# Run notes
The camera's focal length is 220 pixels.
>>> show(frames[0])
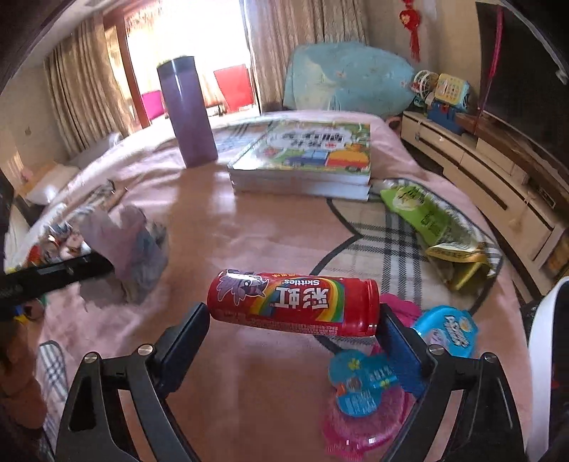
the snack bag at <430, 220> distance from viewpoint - 150 mm
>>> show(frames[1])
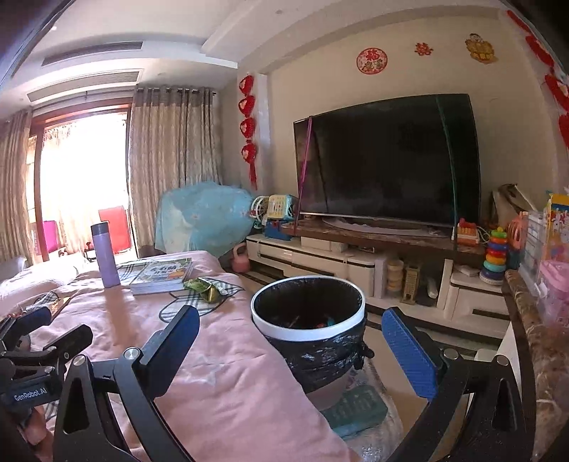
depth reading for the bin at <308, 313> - 470 mm
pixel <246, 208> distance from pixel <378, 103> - 1350 mm
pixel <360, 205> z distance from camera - 1298 mm
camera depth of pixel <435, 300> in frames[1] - 981 mm
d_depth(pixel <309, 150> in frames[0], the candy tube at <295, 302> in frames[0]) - 147 mm
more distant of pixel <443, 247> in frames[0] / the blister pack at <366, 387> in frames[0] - Pixel <443, 247> in frames[0]
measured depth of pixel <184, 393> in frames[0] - 106 mm
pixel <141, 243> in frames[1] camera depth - 2106 mm
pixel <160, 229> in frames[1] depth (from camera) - 2090 mm
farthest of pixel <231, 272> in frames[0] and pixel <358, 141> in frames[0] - Pixel <358, 141> in frames[0]
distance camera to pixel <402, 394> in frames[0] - 85 mm
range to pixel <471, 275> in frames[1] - 776 mm
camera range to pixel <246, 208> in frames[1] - 1896 mm
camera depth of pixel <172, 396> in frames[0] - 104 mm
